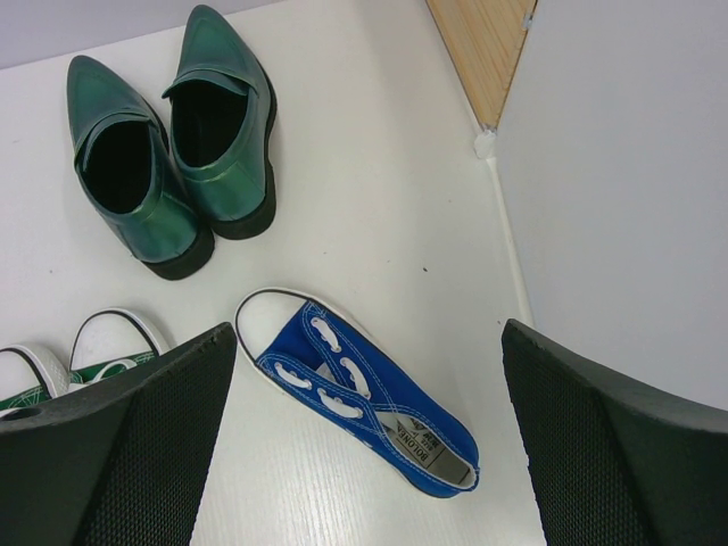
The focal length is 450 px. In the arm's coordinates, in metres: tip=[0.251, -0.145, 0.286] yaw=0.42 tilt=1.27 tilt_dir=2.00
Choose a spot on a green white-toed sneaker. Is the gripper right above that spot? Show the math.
Green white-toed sneaker: at (117, 340)
Going straight down, the gripper lands at: (381, 404)
Gap right in the image ≈ -0.236 m
Gap up in the image ≈ 0.058 m
Image right, in the arm's axes = (cos(yaw), sin(yaw)) = (cos(0.42), sin(0.42)) = (0.913, 0.408)
Image up, in the arm's axes = (-sin(yaw), cos(yaw)) = (-0.408, 0.913)
Move = gap right × image right + gap up × image up = -0.236 × (0.913, 0.408) + 0.058 × (-0.408, 0.913) = (-0.239, -0.043) m
Target = tip + move = (0.251, -0.145) + (-0.239, -0.043) = (0.012, -0.188) m
Length of the move = √((-0.239)² + (-0.043)²) = 0.243 m
Lined up (within 0.02 m)? 0.243 ≥ 0.02, so no
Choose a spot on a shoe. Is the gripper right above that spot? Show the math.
Shoe: at (309, 349)
Going straight down, the gripper lands at: (381, 404)
Gap right in the image ≈ -0.061 m
Gap up in the image ≈ 0.048 m
Image right, in the arm's axes = (cos(yaw), sin(yaw)) = (cos(0.42), sin(0.42)) = (0.913, 0.408)
Image up, in the arm's axes = (-sin(yaw), cos(yaw)) = (-0.408, 0.913)
Move = gap right × image right + gap up × image up = -0.061 × (0.913, 0.408) + 0.048 × (-0.408, 0.913) = (-0.075, 0.019) m
Target = tip + move = (0.251, -0.145) + (-0.075, 0.019) = (0.176, -0.126) m
Length of the move = √((-0.075)² + 0.019²) = 0.077 m
Lined up (within 0.02 m)? 0.077 ≥ 0.02, so no
